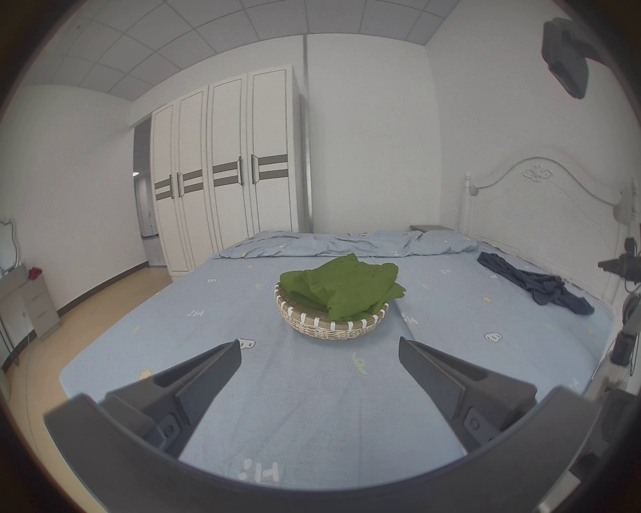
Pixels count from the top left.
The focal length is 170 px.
Query: what is distance of the spot at pixel <174, 252> to the camera
A: 3.30 m
B: 1.57 m
Result: B
Query: I need the actual distance from the spot at pixel <246, 223> to the spot at pixel <178, 197>, not the on-screen one.
A: 3.08 m
B: 0.82 m
C: 1.59 m
D: 0.42 m
Result: B
Query: I want to know how far the spot at pixel <309, 365> is from the camera.
A: 0.20 m
B: 0.09 m
C: 0.14 m
D: 0.29 m
Result: D
